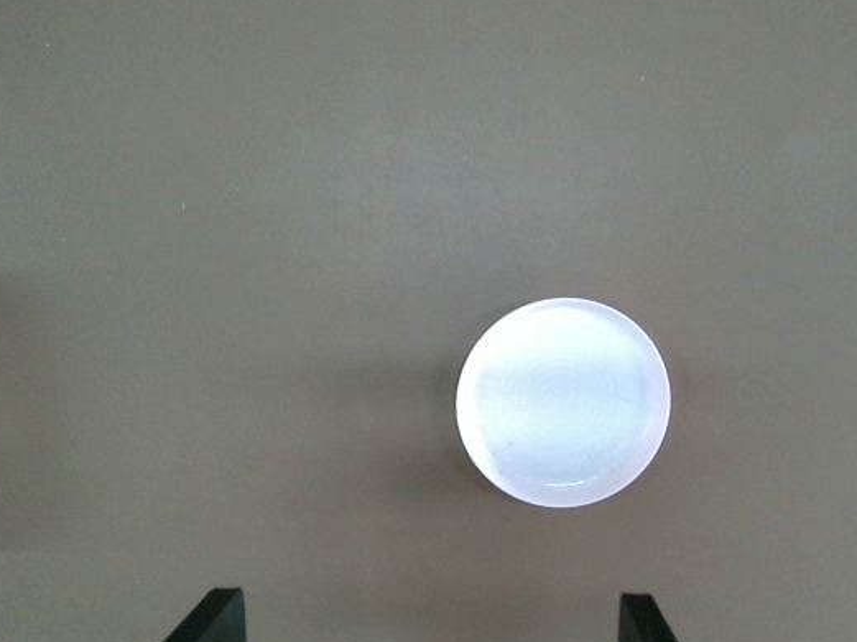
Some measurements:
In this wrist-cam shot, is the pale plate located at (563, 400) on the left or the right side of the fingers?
right
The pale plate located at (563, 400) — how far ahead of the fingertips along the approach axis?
15.9 in
